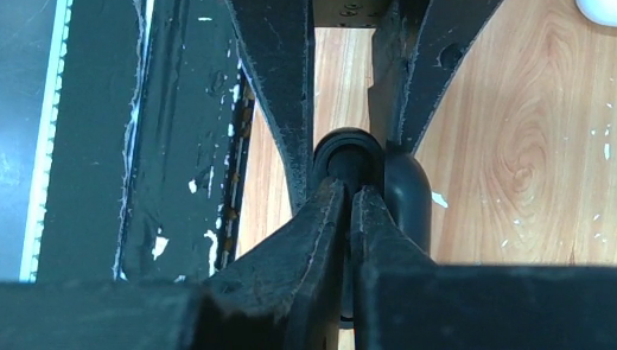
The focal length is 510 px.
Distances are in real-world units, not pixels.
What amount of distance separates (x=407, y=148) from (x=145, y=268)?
9.28 inches

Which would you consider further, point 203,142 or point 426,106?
point 203,142

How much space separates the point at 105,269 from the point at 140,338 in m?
0.334

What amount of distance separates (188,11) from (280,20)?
0.222m

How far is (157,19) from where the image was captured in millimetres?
326

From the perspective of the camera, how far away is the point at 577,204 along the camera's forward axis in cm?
27.9

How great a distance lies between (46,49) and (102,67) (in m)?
0.041

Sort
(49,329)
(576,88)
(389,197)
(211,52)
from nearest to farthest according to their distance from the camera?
(49,329) → (389,197) → (576,88) → (211,52)

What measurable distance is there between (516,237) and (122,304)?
0.287 m

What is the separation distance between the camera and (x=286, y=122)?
0.488 ft

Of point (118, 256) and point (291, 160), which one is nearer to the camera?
point (291, 160)

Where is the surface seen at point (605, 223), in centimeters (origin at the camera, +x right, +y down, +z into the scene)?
(17.1, 2.8, 27.6)

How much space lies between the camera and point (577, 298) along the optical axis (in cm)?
3.2

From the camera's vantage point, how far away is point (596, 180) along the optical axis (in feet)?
0.904

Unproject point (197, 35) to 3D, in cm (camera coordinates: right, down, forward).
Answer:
(-6.8, -8.8, 32.2)

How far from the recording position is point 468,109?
289mm

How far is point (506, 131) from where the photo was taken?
285 millimetres

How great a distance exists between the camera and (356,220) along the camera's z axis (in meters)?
0.111

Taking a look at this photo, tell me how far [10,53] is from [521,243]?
34.4cm

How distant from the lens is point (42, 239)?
1.157 ft

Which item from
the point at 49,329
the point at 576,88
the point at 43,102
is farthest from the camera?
the point at 43,102

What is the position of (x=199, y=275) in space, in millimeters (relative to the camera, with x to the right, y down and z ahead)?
(-66, 62, 334)

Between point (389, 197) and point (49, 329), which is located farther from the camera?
point (389, 197)
